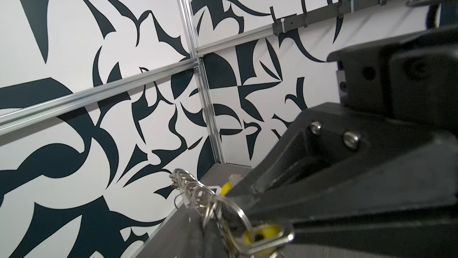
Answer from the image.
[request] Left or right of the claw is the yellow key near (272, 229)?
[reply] Right.
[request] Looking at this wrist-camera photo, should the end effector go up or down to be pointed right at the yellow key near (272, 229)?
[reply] Up.
